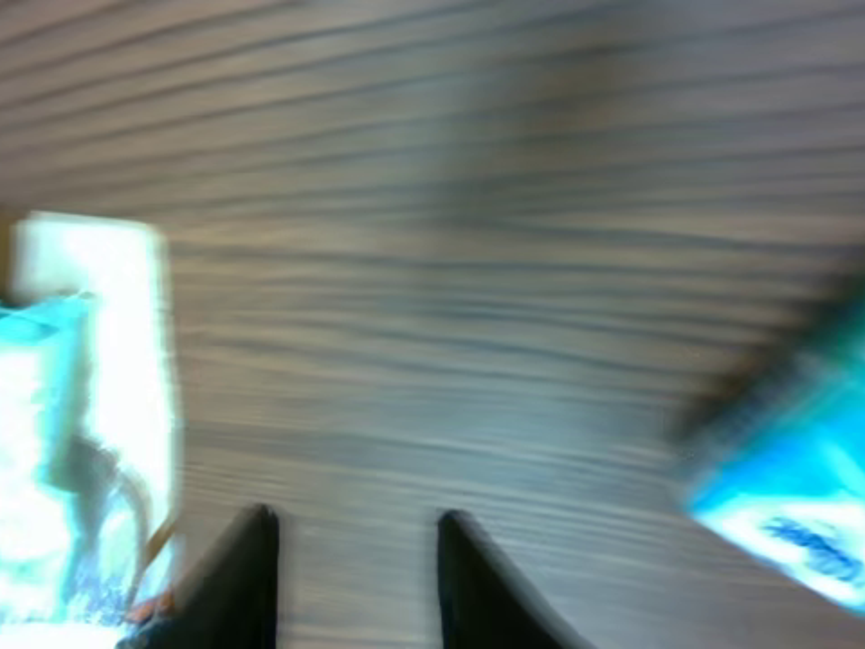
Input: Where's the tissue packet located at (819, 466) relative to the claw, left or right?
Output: Right, I think.
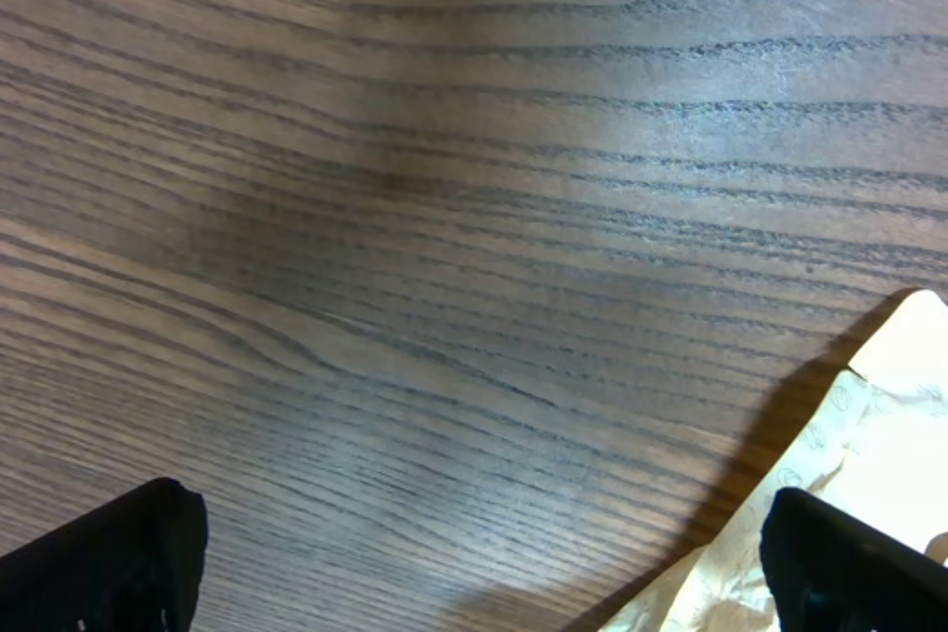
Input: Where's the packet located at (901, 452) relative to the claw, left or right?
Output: Right, I think.
